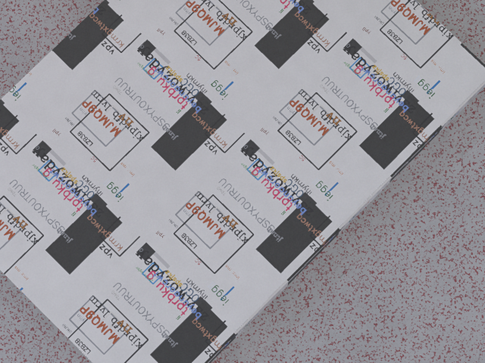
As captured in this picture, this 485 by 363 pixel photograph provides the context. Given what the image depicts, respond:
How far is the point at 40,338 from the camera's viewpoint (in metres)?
0.834

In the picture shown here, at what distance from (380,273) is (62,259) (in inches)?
5.83

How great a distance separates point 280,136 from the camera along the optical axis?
836mm

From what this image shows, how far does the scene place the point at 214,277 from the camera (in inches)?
32.42

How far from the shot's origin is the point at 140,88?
84.0cm

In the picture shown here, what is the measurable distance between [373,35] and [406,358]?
0.152m

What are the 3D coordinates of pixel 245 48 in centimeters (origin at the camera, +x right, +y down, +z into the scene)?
(0.2, -6.3, 84.4)

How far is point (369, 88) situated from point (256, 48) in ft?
0.184

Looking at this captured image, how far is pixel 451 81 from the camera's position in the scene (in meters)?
0.841

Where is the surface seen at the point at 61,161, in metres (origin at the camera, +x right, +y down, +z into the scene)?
(-0.084, -0.009, 0.834)

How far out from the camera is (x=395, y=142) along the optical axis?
83.5 cm

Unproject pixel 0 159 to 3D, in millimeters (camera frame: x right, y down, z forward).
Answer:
(-112, -10, 834)

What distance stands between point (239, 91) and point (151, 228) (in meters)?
0.076

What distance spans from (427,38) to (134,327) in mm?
192

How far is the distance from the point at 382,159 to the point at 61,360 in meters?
0.175

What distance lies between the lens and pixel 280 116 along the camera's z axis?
0.838m

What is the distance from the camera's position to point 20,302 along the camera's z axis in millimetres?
837

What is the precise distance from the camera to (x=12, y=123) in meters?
0.837
